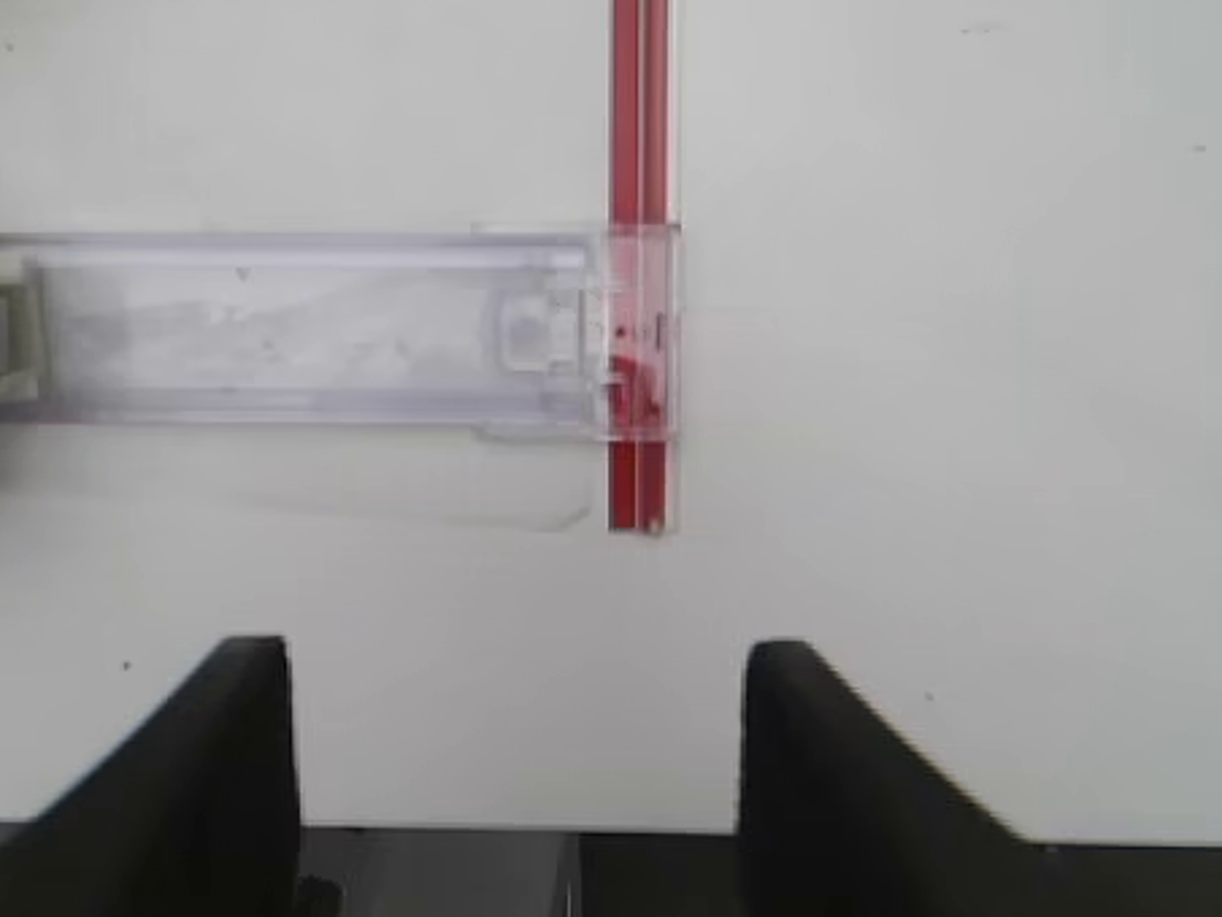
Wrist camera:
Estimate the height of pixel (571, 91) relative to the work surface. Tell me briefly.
Measured up from the work surface, pixel (571, 91) is at 0.0 cm.
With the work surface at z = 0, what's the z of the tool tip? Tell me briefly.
The tool tip's height over the work surface is 12.4 cm.
